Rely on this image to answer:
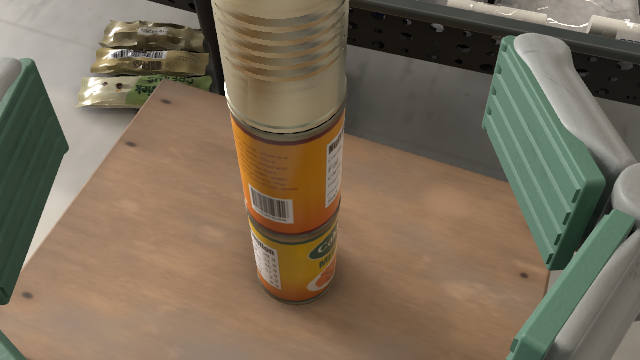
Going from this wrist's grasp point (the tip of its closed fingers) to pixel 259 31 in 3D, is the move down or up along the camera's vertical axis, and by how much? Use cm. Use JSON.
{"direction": "up", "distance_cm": 3.1}

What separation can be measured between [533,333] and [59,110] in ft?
2.235

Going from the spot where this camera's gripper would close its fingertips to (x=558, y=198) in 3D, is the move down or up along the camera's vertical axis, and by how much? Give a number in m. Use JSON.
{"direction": "down", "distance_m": 0.023}

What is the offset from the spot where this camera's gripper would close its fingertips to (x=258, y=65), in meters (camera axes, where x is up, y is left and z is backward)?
(0.022, 0.013, -0.088)

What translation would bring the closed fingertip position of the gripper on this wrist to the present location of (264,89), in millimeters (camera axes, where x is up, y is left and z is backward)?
(15, 11, -97)

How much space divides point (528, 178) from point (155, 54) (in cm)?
63.9

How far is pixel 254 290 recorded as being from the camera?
0.401 meters

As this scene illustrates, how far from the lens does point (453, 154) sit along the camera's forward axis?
0.642 meters

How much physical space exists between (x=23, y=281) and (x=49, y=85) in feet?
1.174

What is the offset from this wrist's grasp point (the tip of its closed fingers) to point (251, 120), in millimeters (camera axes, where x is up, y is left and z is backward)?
(5, 18, -116)

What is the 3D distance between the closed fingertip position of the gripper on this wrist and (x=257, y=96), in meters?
0.103

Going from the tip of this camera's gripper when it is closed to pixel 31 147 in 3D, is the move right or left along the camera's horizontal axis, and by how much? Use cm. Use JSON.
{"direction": "left", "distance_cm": 4.7}

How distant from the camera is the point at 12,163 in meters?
0.113

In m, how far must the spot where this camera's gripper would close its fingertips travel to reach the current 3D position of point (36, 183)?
0.053

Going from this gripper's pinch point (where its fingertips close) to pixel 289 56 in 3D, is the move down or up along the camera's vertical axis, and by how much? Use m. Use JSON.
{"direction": "up", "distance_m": 0.025}

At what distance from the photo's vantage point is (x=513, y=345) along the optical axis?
0.081 m

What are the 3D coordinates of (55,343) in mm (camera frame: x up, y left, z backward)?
(-102, 165, -380)

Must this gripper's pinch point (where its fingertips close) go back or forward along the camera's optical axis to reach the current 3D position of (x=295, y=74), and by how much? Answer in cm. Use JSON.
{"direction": "forward", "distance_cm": 9.1}

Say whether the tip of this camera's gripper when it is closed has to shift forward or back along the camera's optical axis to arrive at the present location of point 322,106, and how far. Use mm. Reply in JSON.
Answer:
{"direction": "forward", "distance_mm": 112}

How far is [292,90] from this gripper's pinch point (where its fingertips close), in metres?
0.098
